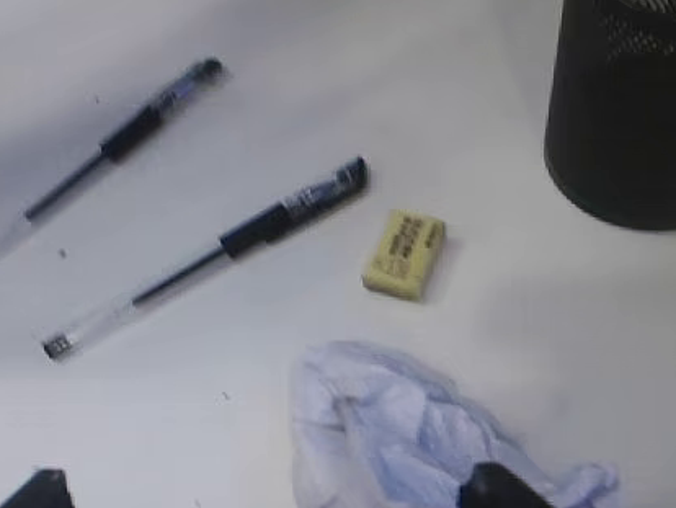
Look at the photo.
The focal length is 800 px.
Q1. Hand placement for shoving the eraser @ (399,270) toward the gripper: left or right side of it, from the camera's view?
A1. right

Q2. If the gripper moved right, as seen from its wrist camera, would that carry it toward the eraser?
A2. yes

